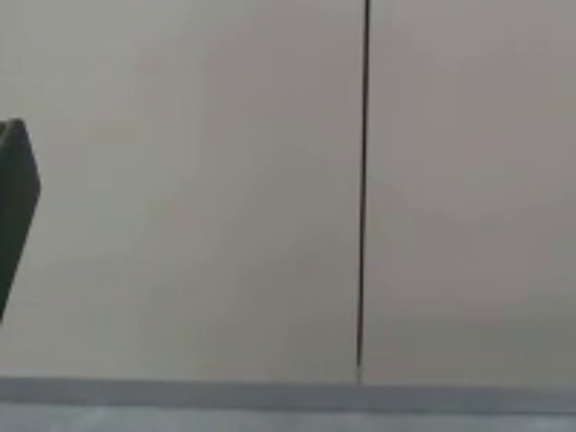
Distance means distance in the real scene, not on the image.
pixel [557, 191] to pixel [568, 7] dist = 14.1 cm
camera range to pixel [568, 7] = 49.8 cm
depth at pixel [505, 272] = 65.6 cm
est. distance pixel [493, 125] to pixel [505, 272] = 13.8 cm
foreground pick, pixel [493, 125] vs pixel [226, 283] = pixel [493, 125]
